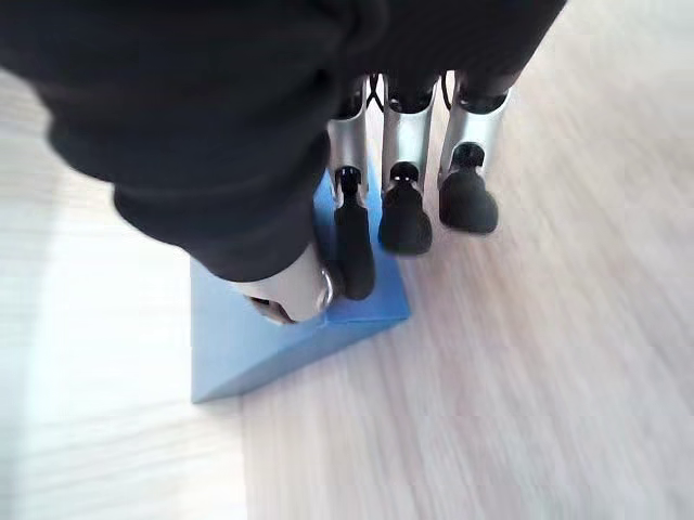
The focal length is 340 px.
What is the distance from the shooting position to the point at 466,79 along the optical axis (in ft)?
0.35

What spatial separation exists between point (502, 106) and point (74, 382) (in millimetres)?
412

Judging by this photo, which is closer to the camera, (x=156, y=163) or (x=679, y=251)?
(x=156, y=163)

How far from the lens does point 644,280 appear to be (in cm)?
15.9

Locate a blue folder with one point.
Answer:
[251, 337]

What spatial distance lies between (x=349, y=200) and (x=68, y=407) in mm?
348

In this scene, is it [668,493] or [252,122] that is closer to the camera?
[252,122]

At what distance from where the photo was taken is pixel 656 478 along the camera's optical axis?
14.2 cm

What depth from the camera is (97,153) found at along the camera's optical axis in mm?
70

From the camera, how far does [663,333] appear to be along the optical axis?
5.97 inches

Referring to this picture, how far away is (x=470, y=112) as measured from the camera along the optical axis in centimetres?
11.7

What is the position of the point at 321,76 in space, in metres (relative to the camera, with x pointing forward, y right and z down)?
(0.075, -0.002, -0.044)

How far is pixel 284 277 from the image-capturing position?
128 millimetres

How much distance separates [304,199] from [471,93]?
0.07 metres

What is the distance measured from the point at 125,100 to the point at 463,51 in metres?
0.07

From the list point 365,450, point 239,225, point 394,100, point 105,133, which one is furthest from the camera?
point 365,450

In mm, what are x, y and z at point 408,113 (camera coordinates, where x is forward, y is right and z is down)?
(126, 28, -60)

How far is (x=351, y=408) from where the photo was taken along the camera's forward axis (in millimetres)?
253
